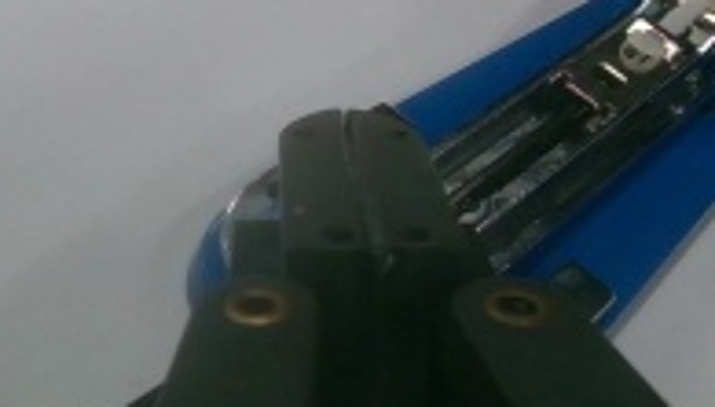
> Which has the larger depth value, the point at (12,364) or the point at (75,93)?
The point at (75,93)
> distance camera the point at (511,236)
11.0 cm
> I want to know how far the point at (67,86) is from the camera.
16.0 cm
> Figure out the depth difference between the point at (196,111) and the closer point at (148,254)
2.2 cm
